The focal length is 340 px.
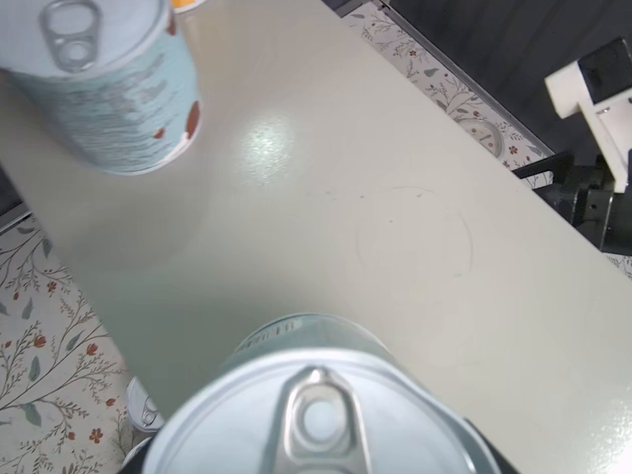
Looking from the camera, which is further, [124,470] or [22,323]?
[22,323]

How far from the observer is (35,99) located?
138mm

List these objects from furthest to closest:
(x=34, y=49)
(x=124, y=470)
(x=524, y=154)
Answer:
(x=524, y=154) → (x=34, y=49) → (x=124, y=470)

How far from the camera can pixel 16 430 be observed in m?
0.434

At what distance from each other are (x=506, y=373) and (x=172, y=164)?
19.6 cm

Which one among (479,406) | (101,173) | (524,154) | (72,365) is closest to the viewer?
(479,406)

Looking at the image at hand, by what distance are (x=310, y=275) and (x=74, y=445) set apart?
1.551ft

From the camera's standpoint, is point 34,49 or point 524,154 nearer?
point 34,49

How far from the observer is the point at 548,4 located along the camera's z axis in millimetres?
557

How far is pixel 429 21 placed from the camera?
0.744 meters

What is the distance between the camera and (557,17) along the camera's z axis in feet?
1.828

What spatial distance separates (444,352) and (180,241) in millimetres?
139

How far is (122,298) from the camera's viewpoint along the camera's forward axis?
159 mm

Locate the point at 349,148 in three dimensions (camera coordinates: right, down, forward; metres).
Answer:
(0.019, -0.047, 0.197)

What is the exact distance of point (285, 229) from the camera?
0.582ft

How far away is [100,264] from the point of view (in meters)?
0.164

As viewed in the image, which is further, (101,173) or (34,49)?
(101,173)

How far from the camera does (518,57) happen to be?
0.639 meters

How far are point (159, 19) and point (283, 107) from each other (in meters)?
0.078

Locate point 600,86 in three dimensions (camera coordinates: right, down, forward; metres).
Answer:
(0.196, -0.097, 0.237)

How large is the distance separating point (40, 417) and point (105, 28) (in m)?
0.513

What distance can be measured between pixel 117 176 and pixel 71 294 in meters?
0.424

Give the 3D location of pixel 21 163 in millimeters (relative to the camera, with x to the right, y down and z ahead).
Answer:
(-157, -37, 180)
